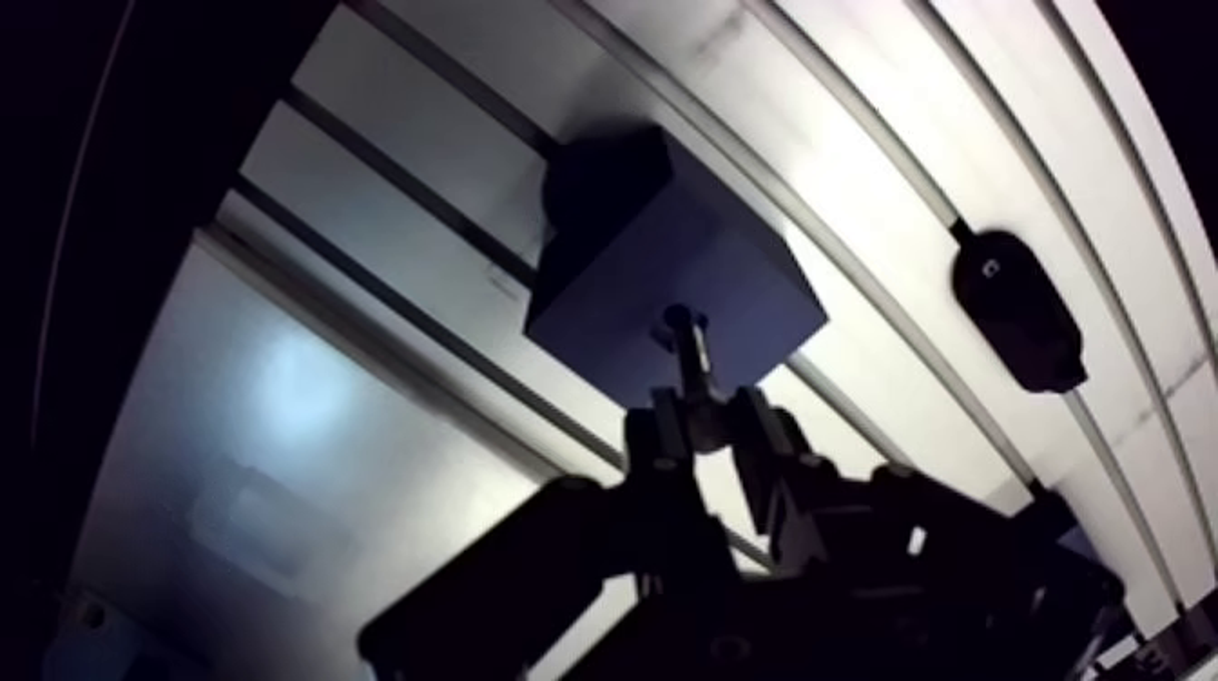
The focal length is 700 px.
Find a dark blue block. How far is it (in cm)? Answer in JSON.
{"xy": [662, 241], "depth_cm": 21.4}
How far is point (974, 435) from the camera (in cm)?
33.6
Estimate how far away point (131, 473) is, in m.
0.362
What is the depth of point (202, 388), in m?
0.324
